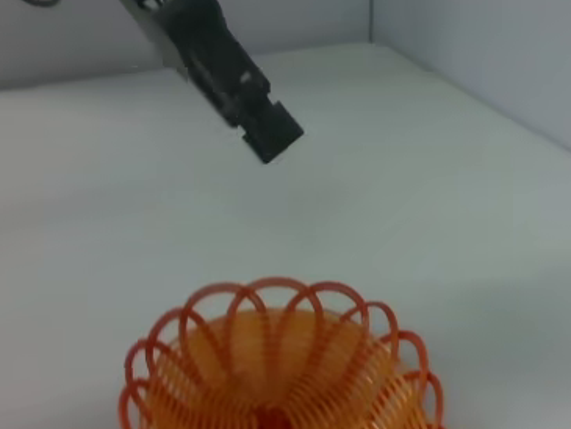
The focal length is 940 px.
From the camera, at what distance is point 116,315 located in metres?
0.555

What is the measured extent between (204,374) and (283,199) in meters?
0.257

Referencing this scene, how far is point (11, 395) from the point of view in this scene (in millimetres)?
492

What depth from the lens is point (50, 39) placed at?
90.2 centimetres

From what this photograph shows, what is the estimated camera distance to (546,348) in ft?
1.643

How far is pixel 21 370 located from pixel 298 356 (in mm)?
161

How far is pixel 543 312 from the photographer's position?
0.533 meters

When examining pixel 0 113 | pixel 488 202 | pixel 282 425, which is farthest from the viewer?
pixel 0 113

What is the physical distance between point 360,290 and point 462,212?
0.124m

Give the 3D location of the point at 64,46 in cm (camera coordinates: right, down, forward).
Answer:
(-20.4, -15.6, 90.9)

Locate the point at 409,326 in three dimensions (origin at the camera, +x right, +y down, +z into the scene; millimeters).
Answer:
(69, 63, 527)

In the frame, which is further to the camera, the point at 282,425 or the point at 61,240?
the point at 61,240

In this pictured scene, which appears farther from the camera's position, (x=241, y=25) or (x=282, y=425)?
(x=241, y=25)

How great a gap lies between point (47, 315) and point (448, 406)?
24.1cm

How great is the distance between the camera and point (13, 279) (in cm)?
59.9

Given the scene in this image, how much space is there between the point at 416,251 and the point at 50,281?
9.02 inches

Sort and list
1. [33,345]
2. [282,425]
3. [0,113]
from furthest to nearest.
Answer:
1. [0,113]
2. [33,345]
3. [282,425]

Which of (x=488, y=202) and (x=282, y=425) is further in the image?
(x=488, y=202)

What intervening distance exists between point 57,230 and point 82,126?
0.649 feet

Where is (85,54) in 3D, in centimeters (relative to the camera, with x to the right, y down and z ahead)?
(-18.8, -15.1, 92.0)

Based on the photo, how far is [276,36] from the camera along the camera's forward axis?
98.2cm

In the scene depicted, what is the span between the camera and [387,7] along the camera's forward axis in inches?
38.40

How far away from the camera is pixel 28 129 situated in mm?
830
